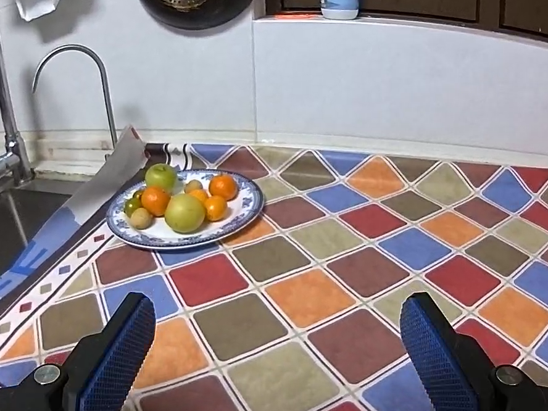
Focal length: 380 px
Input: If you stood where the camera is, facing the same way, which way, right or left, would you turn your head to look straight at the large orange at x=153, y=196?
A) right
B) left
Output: B)
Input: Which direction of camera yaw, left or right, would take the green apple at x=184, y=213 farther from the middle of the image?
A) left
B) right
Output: B)
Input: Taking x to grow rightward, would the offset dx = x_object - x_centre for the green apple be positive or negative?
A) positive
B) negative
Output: B)
